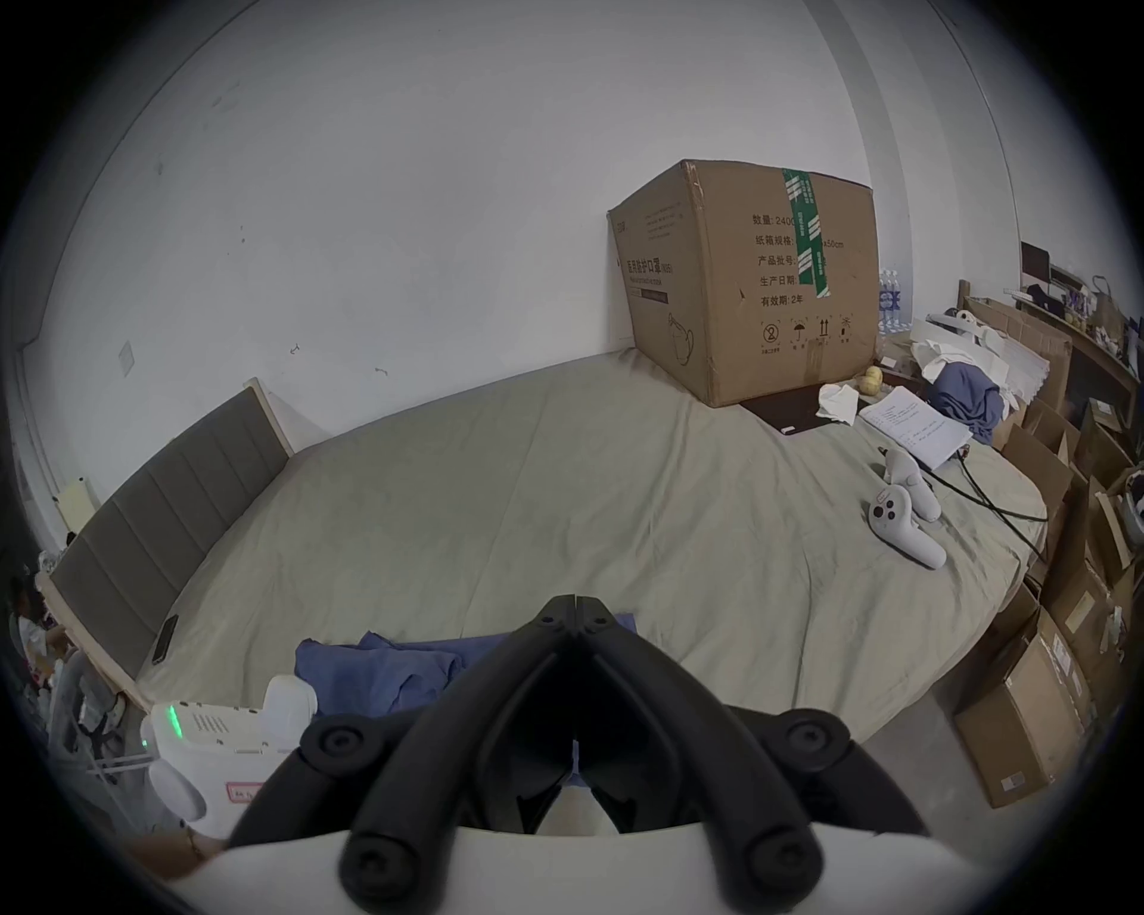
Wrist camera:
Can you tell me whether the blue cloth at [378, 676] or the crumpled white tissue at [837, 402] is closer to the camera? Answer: The blue cloth.
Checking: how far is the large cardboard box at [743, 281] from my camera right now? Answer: 53.3 centimetres.
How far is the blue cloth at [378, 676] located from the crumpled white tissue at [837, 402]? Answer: 85.7 centimetres.
